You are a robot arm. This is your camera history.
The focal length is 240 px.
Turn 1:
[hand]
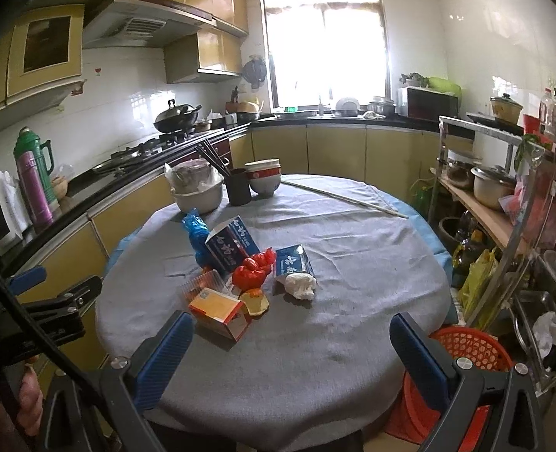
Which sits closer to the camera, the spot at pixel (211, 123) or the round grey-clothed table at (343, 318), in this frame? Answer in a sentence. The round grey-clothed table at (343, 318) is closer to the camera.
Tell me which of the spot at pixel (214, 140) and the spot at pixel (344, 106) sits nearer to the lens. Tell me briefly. It's the spot at pixel (214, 140).
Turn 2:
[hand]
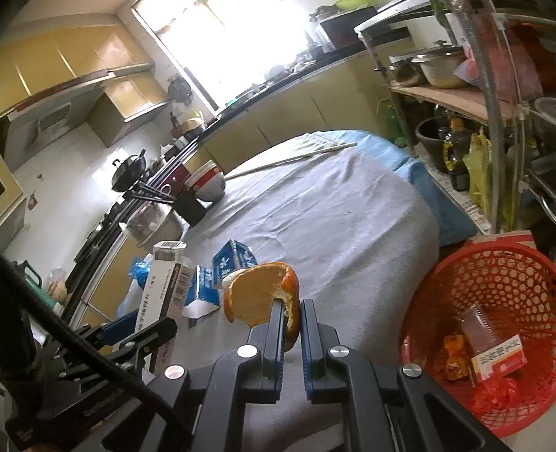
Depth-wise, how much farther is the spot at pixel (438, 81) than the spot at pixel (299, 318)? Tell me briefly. That's about 40.7 cm.
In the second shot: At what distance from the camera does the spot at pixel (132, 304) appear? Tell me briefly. That's 57.0 cm.
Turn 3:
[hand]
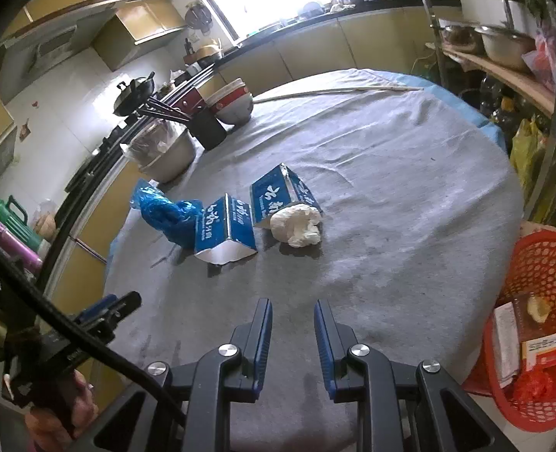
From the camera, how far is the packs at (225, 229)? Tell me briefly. Approximately 27.6 cm.
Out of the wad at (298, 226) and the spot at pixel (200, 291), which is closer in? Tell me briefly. The wad at (298, 226) is in front.
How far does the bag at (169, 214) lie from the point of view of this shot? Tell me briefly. Somewhere near 31.8 cm.
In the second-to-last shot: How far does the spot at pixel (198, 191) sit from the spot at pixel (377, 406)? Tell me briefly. ~70.9 cm
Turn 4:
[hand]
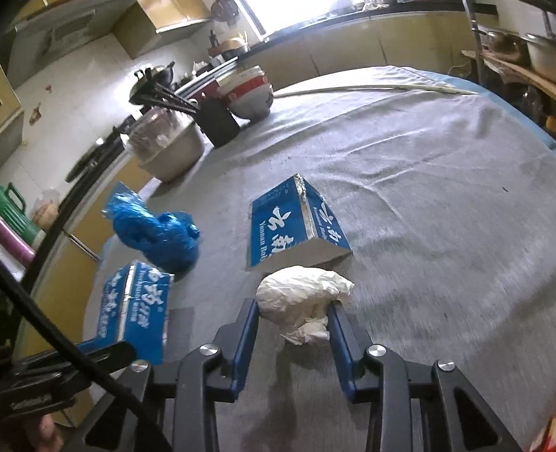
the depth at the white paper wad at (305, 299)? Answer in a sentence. The camera is 11.0 cm from the white paper wad at (305, 299).
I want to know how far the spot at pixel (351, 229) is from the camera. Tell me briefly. I'd estimate 19.2 cm.
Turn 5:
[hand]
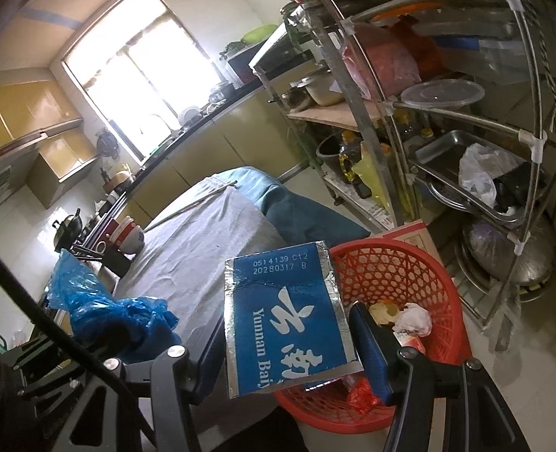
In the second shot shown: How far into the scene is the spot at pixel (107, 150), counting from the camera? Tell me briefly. That's 146.0 cm.
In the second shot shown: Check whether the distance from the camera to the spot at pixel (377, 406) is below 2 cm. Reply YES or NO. NO
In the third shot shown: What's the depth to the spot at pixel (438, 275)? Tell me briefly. Maybe 16.5 cm.
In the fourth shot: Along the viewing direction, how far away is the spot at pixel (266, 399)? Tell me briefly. Somewhere near 13.0 cm.
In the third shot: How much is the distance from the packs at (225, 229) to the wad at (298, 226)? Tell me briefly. roughly 8.8 cm
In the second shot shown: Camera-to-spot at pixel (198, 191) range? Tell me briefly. Looks like 68.5 cm.
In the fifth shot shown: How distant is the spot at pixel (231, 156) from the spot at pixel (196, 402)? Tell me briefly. About 172.1 cm, straight-line.
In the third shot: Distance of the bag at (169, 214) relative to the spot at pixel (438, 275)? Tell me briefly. About 33.6 cm, straight-line.
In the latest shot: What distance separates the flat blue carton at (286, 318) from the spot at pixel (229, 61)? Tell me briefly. Estimated: 188.2 cm.
